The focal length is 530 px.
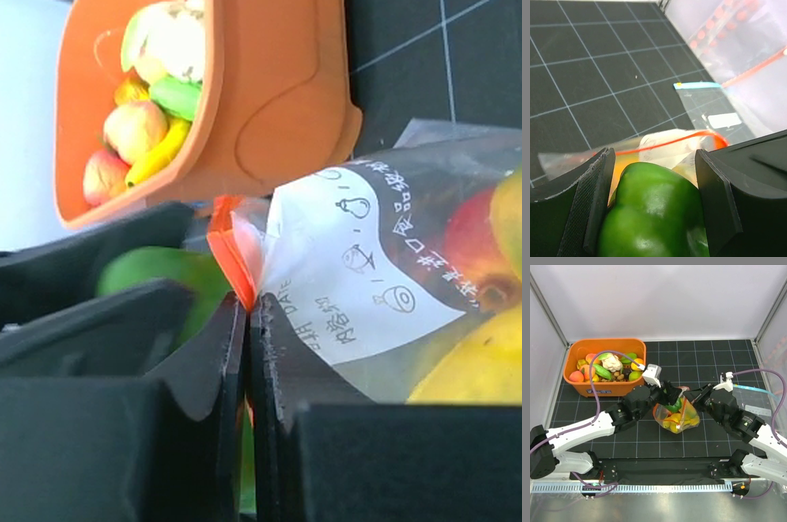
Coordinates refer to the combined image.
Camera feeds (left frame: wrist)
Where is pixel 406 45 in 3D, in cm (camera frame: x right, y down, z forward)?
(11.7, -17.3, 42.2)

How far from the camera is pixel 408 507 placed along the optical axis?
3.1 cm

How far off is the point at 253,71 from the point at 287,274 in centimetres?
26.9

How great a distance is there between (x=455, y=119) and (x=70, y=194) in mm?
449

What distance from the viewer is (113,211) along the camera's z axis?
490mm

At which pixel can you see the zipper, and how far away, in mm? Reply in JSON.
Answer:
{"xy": [235, 251], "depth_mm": 132}

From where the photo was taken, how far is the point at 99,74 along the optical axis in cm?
67.3

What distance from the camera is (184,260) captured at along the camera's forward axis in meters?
0.194

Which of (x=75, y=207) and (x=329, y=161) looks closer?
(x=329, y=161)

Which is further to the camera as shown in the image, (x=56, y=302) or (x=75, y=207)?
(x=75, y=207)

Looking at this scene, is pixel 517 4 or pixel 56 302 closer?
pixel 56 302

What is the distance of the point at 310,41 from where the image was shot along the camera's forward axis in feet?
1.358

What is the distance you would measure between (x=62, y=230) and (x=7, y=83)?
0.226 meters

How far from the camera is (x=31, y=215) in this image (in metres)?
0.763

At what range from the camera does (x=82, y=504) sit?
0.032 m

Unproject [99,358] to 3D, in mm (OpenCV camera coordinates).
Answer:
(-45, 27, 149)

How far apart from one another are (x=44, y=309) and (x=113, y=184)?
42.0cm

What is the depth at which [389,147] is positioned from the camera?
43.5cm
